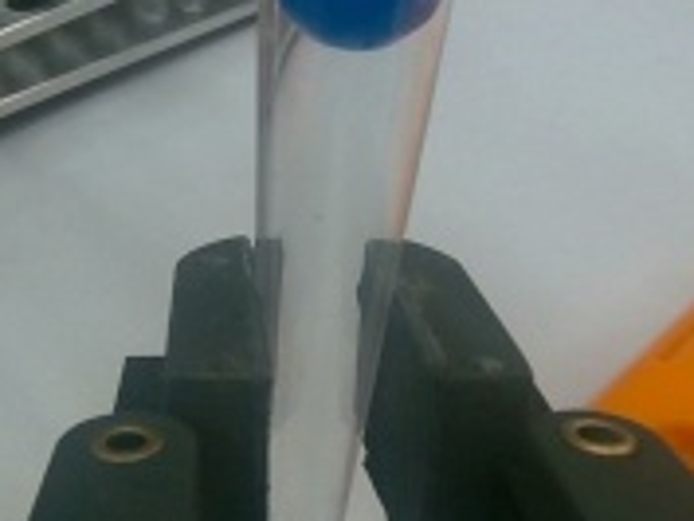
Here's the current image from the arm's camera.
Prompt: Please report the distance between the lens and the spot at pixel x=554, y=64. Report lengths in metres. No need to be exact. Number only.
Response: 0.36

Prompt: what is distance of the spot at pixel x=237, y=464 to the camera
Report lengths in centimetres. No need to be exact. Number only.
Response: 7

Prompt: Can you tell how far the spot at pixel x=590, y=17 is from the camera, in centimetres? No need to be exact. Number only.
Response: 38

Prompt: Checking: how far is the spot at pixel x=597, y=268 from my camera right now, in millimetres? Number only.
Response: 270

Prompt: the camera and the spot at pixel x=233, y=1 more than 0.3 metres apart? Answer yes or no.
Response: yes

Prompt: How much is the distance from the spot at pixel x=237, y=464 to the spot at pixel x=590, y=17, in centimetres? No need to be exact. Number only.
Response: 35

